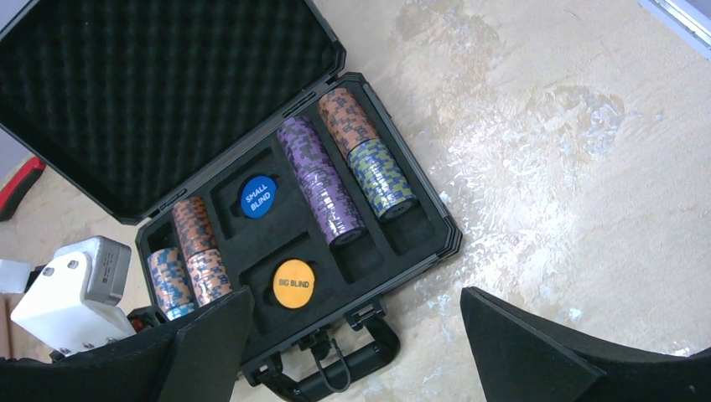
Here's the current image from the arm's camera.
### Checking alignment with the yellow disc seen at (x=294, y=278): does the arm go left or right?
Left.

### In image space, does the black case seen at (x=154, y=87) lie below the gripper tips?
No.

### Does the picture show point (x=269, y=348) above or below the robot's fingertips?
Below.

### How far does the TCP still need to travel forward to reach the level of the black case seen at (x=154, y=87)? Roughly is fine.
29cm.

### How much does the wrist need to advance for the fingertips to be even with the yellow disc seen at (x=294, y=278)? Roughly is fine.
14cm.

